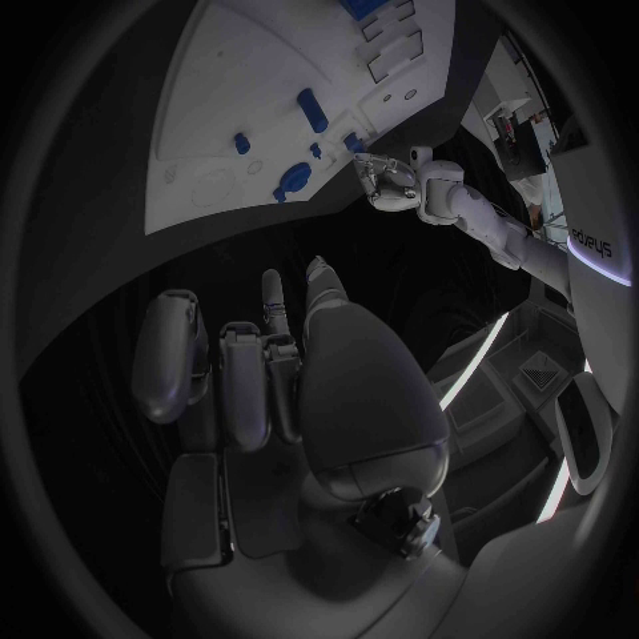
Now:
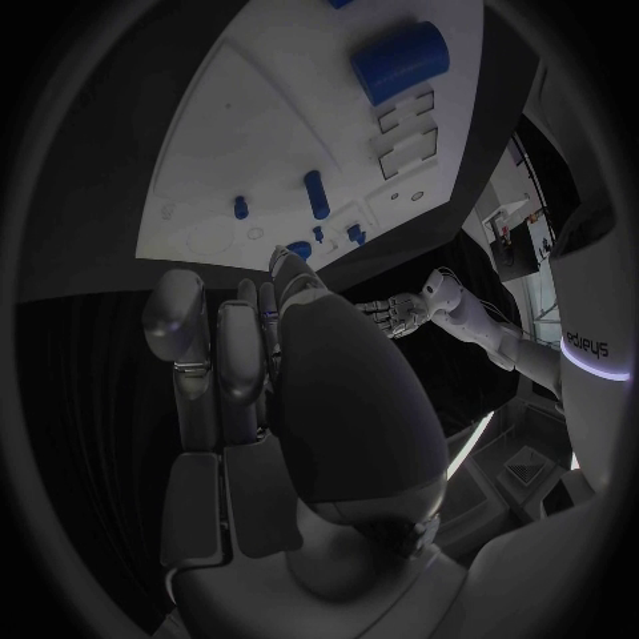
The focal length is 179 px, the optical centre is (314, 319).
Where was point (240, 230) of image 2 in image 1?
[240, 169]
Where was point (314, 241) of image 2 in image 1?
[313, 159]
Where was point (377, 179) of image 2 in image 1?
[368, 84]
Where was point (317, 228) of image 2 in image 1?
[314, 145]
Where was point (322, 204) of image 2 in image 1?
[320, 118]
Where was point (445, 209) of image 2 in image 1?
[440, 105]
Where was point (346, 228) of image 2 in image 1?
[343, 138]
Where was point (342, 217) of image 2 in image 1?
[338, 128]
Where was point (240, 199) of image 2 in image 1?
[239, 135]
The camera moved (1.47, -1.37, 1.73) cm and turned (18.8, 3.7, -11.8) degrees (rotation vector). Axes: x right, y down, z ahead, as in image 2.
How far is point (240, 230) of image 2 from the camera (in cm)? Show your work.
Match in image 1: (240, 169)
Lens distortion: too large to triangulate
Estimated depth ≈ 20.7 cm
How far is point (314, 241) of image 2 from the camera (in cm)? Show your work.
Match in image 1: (313, 159)
Lens distortion: too large to triangulate
Estimated depth ≈ 30.8 cm
